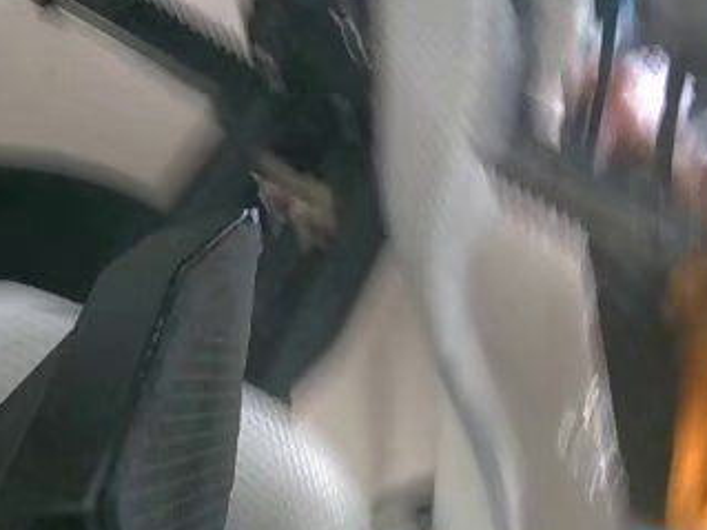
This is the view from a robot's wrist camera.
<question>The surface at (271, 49) and the surface at (16, 504): which one is nearer to the camera?
(1) the surface at (271, 49)
(2) the surface at (16, 504)</question>
<answer>2</answer>
<question>The surface at (87, 316) and the surface at (295, 83): which one is nearer to the camera?
(1) the surface at (87, 316)
(2) the surface at (295, 83)</question>
<answer>1</answer>
<question>The surface at (160, 433) and the surface at (258, 116): which one is nearer to the camera?
(1) the surface at (258, 116)
(2) the surface at (160, 433)</question>
<answer>2</answer>
<question>What is the depth value of the surface at (247, 54)?
(1) 14.3 cm
(2) 5.8 cm
(3) 9.1 cm
(4) 3.7 cm</question>
<answer>1</answer>
<question>How long would a straight line from the surface at (87, 316) to the surface at (247, 54) be?
(1) 13.6 cm
(2) 8.1 cm</question>
<answer>2</answer>
<question>Q: distance between the surface at (295, 83) and the surface at (16, 504)?
(1) 14.0 cm
(2) 9.7 cm</question>
<answer>2</answer>
